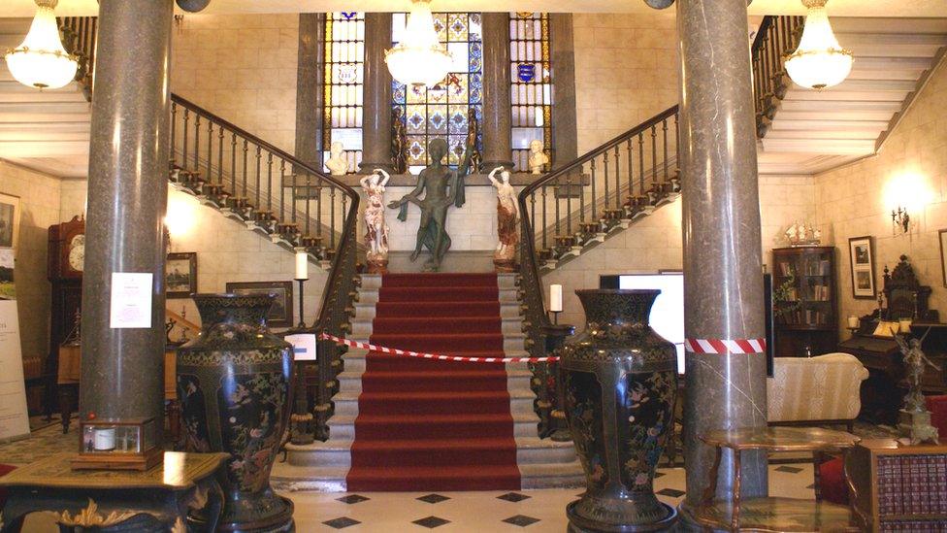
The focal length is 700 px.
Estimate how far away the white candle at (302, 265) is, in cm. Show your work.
Edges: (301, 250), (301, 281)
Actual size ≈ 28.0 cm
Apparent size = 281 − 250 = 31 px
Depth = focal length × actual size / apparent size = 700 × 28.0 / 31 = 632.3 cm
